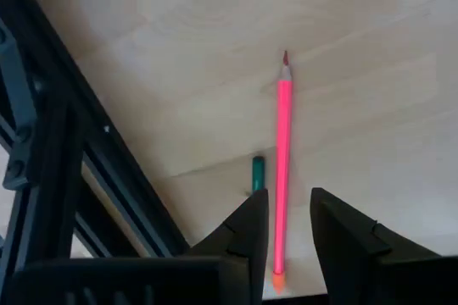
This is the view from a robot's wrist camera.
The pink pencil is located eight centimetres from the end effector's fingertips.
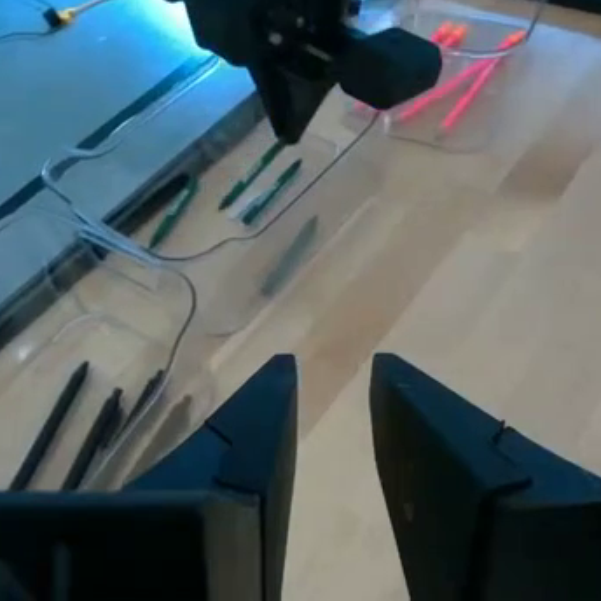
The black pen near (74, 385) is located thirty-five centimetres from the end effector's fingertips.
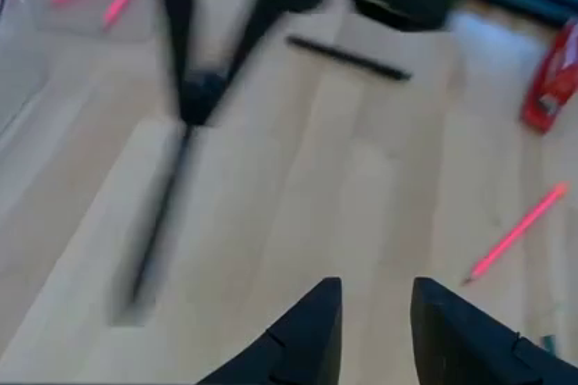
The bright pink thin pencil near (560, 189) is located forty-four centimetres from the end effector's fingertips.
